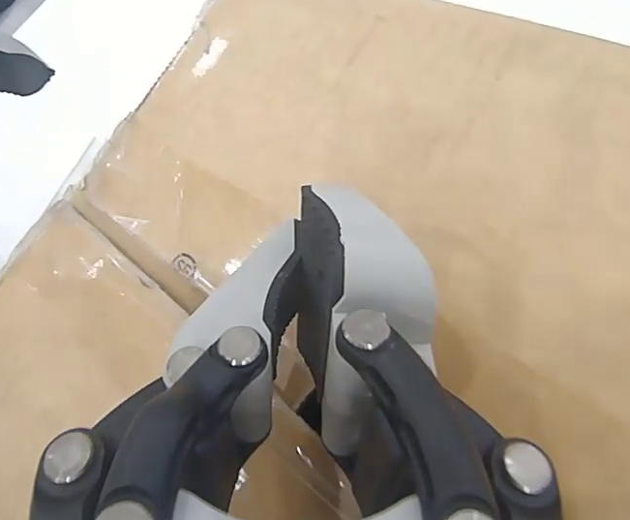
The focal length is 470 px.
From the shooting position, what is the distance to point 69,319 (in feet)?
0.514

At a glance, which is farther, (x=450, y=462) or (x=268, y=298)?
(x=268, y=298)

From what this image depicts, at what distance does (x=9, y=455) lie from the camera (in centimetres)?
14.4

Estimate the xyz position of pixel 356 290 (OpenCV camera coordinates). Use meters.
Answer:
(0.008, 0.006, 0.096)

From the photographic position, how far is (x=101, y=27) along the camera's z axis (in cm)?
49.0

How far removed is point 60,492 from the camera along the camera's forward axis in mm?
66

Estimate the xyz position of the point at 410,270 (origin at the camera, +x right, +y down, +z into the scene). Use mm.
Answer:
(19, 2, 98)

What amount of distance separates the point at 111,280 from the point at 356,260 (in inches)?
3.83

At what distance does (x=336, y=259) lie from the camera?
0.333ft

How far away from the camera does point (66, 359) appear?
0.152 meters

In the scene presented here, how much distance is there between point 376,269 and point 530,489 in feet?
0.153

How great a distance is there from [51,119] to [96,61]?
0.254 ft

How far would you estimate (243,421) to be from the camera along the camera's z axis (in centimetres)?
8.6

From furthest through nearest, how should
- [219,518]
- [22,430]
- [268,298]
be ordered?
[22,430], [268,298], [219,518]

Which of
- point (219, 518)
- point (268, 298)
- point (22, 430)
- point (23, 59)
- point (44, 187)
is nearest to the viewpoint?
point (219, 518)

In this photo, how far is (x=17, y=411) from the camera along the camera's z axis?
0.149 metres

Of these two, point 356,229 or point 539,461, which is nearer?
point 539,461

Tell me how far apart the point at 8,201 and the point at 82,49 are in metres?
0.185

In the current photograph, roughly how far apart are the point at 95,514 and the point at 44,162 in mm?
478

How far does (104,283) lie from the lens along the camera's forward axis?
156mm

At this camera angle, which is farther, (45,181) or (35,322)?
(45,181)

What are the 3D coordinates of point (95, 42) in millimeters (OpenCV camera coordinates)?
(-245, -238, 484)
